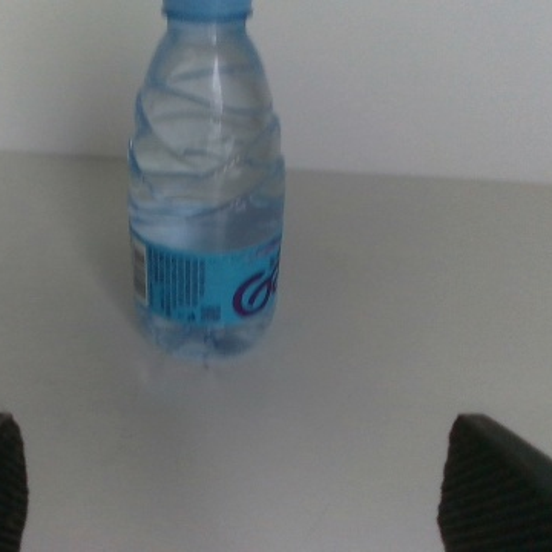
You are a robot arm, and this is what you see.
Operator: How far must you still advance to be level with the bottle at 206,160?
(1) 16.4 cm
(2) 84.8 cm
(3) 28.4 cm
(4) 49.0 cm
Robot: 1
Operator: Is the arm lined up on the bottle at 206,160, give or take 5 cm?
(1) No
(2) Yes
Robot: 2
